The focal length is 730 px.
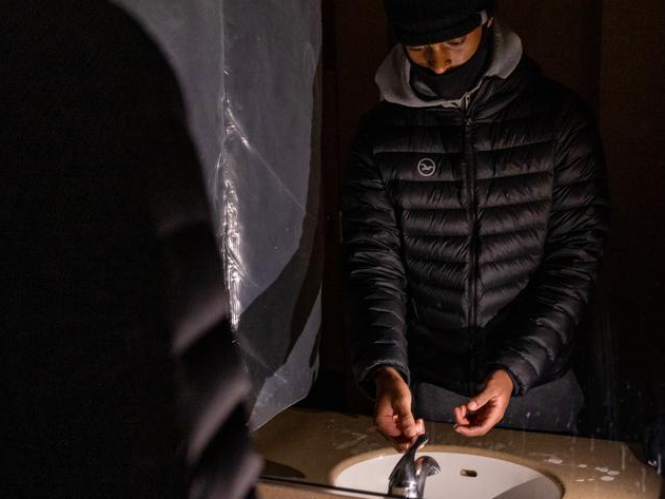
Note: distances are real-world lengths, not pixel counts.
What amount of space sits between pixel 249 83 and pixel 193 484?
745 mm

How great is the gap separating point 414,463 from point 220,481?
2.16 feet

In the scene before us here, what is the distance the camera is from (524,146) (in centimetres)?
86

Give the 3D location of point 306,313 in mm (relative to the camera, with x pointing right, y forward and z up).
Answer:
(-34, 988, -87)

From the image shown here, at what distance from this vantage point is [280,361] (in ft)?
3.37

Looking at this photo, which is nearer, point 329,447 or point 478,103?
point 478,103

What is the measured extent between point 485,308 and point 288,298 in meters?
0.27

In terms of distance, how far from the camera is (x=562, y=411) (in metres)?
0.88

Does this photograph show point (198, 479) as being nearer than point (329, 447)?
Yes

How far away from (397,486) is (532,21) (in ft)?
2.07

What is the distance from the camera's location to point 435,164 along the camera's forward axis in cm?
89

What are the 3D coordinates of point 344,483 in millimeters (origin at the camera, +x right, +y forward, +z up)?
(16, 1043, -339)

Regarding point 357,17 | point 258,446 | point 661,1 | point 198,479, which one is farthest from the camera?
point 258,446

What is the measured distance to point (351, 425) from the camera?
39.8 inches

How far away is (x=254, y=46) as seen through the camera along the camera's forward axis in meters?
1.00

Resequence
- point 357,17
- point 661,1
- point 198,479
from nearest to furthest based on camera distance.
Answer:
1. point 198,479
2. point 661,1
3. point 357,17

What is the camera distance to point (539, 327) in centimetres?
86

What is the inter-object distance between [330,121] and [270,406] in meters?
0.41

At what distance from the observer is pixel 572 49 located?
82 cm

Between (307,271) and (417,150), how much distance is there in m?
0.22

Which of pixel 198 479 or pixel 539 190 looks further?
pixel 539 190

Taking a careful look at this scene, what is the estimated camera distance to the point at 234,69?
101cm

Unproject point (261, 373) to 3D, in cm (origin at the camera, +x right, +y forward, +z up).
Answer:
(-10, 104, -18)
